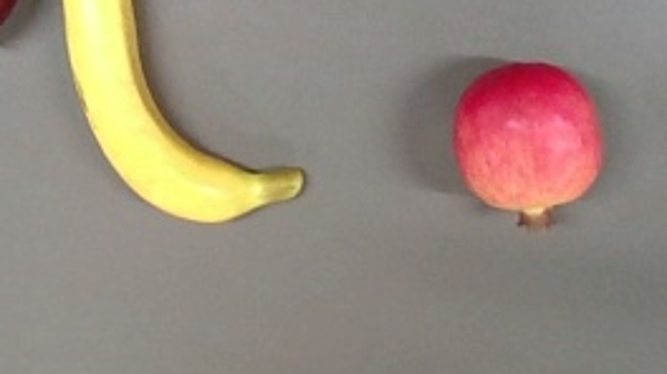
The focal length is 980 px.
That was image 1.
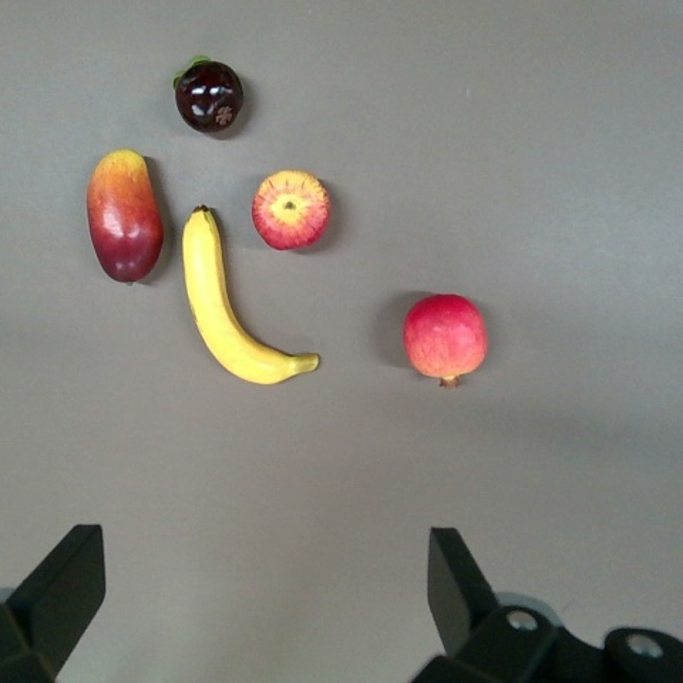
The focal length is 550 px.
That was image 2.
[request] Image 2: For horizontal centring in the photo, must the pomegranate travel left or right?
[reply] left
